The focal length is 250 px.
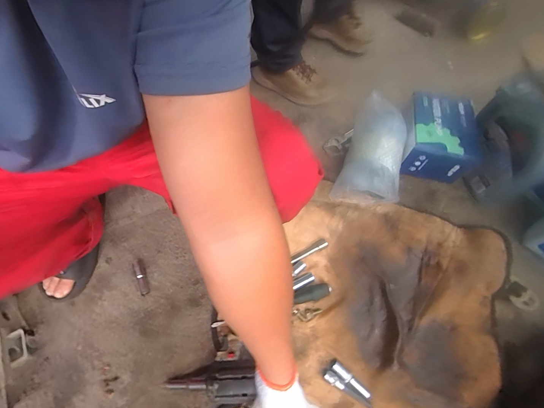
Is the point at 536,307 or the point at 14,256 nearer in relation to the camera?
the point at 14,256

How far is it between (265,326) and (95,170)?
342mm

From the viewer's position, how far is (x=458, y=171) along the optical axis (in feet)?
2.050

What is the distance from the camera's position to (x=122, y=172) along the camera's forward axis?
42.1 cm

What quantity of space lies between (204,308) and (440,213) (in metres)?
0.619

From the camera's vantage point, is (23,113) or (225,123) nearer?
(225,123)

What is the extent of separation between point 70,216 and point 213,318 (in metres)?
0.353

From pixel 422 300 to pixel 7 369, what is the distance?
801 millimetres

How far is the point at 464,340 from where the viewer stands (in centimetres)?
49.4

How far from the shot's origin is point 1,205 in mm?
310

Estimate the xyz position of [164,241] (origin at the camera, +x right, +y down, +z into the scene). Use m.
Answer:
(-0.271, 0.094, 0.629)

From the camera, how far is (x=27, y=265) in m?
0.385

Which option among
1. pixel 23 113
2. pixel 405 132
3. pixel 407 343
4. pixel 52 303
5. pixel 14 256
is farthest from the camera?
pixel 405 132

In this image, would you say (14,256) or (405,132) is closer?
(14,256)

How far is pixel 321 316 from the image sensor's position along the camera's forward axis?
0.524 meters

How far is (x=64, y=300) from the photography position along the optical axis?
1.780 feet

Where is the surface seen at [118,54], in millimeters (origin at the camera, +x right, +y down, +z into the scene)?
(-114, -111, 186)

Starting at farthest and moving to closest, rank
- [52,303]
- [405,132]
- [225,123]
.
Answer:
[405,132] → [52,303] → [225,123]

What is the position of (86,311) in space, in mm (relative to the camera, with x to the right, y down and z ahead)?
(-411, 237, 550)

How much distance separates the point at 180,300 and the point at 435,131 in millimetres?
734

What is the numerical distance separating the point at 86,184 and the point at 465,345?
751 mm

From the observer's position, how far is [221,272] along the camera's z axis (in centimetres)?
23.5

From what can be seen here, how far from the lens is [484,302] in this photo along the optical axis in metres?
0.529
